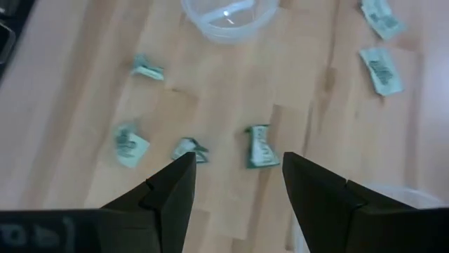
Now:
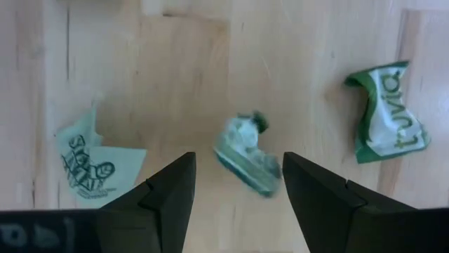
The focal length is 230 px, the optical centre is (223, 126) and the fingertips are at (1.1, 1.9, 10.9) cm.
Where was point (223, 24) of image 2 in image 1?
[197, 99]
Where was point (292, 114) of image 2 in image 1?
[219, 143]
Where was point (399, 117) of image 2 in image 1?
[263, 148]
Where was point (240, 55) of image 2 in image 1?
[201, 113]
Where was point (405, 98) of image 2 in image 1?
[268, 140]
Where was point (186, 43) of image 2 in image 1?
[179, 103]
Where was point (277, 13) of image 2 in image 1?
[220, 97]
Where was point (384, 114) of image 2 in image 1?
[257, 145]
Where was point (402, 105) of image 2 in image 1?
[264, 143]
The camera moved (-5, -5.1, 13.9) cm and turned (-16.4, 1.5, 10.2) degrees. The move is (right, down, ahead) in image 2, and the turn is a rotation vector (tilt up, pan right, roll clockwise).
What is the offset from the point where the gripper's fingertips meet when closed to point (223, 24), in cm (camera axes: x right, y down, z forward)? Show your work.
In image 1: (197, 99)
Lens distortion: small
Without the rotation = (197, 99) rotated by (16.4, -1.5, -10.2) degrees = (178, 34)
Disparity in x = 178 - 223 = -45 px
Pixels from centre = 178 - 223 = -45 px
Depth = (focal length · move right - pixels from centre · move ahead) / disparity = (230 · (-5) - (-45) · 13.9) / (-45) = (-1150 - (-625.5)) / (-45) = -524.5 / (-45) = 11.7 cm
Right of the camera = (x - centre x) · depth / focal length = (223 - 223) · 11.7 / 230 = 0.0 cm
Down from the camera = (y - centre y) · depth / focal length = (24 - 126) · 11.7 / 230 = -5.2 cm
Offset = (right, down, depth) - fingertips = (0.0, -5.2, 11.7) - (1.1, 1.9, 10.9) = (-1.1, -7.1, 0.8) cm
Would the fingertips close on that exact spot? no
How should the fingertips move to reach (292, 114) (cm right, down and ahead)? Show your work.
In image 1: (219, 143)
Lens distortion: small
Without the rotation = (219, 143) rotated by (16.4, -1.5, -10.2) degrees = (210, 78)
Disparity in x = 210 - 292 = -82 px
Pixels from centre = 210 - 223 = -13 px
Depth = (focal length · move right - pixels from centre · move ahead) / disparity = (230 · (-5) - (-13) · 13.9) / (-82) = (-1150 - (-180.7)) / (-82) = -969.3 / (-82) = 11.8 cm
Right of the camera = (x - centre x) · depth / focal length = (292 - 223) · 11.8 / 230 = 3.5 cm
Down from the camera = (y - centre y) · depth / focal length = (114 - 126) · 11.8 / 230 = -0.6 cm
Offset = (right, down, depth) - fingertips = (3.5, -0.6, 11.8) - (1.1, 1.9, 10.9) = (2.4, -2.5, 0.9) cm
Would the fingertips close on that exact spot? no
